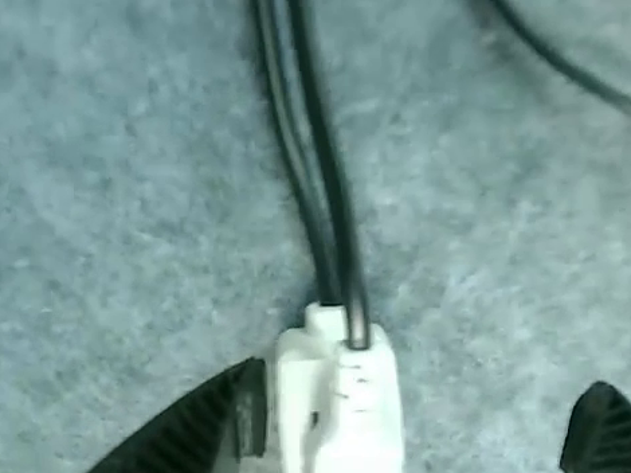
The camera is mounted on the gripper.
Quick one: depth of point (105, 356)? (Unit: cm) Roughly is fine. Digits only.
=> 15
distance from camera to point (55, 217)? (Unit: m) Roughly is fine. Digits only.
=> 0.14
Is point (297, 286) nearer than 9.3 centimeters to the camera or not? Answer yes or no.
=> No
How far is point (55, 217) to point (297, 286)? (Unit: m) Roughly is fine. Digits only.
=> 0.06
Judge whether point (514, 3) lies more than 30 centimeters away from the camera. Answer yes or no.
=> No
